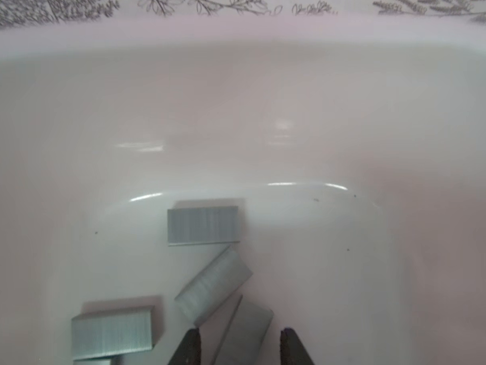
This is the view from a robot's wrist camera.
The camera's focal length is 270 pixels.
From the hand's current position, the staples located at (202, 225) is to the left.
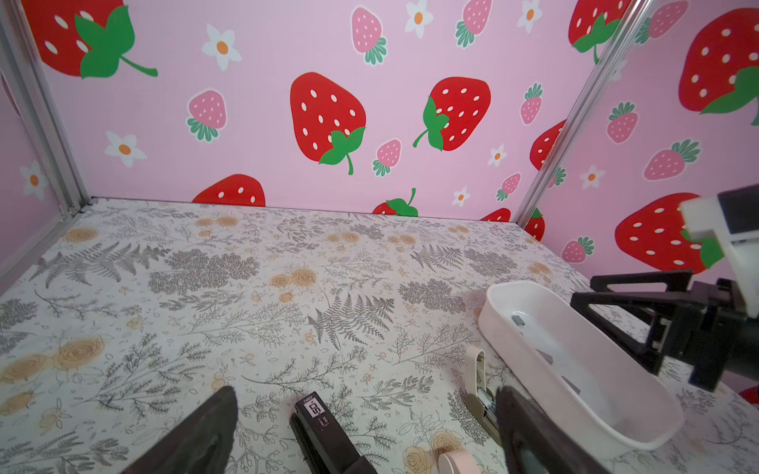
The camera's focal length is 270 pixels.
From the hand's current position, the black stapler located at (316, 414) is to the left.
